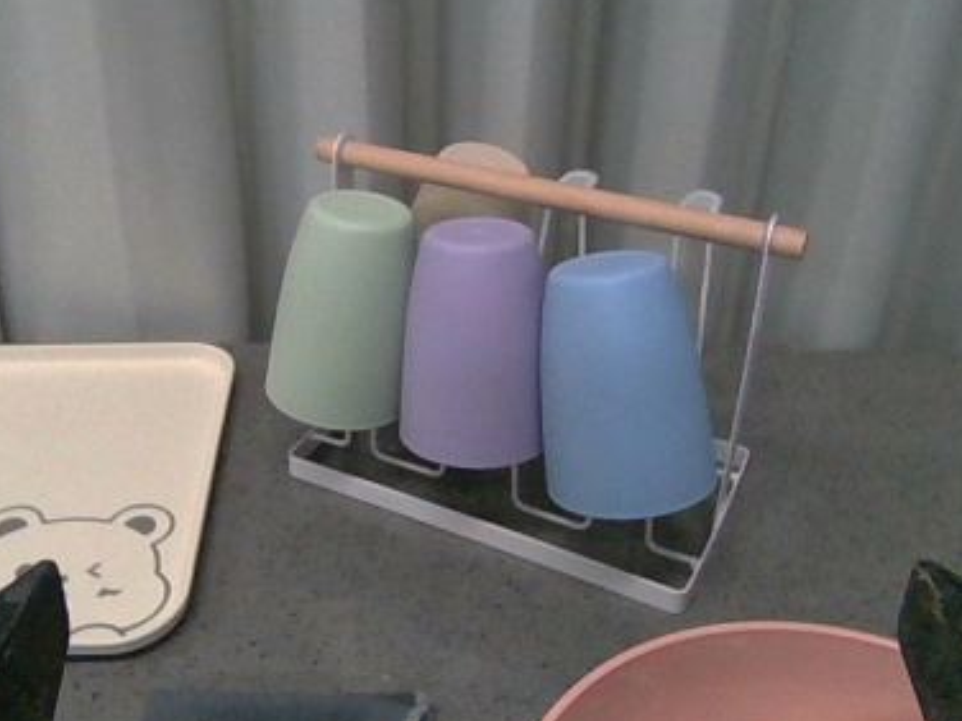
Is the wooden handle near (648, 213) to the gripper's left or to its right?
Right.

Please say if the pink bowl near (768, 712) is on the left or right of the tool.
Right.

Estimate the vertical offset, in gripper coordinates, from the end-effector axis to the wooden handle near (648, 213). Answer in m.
Down 0.116 m.

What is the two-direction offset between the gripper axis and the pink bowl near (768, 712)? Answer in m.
Right 0.127 m and down 0.214 m.

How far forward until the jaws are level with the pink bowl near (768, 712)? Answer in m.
0.169 m.

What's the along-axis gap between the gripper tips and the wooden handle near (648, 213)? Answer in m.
0.388 m.

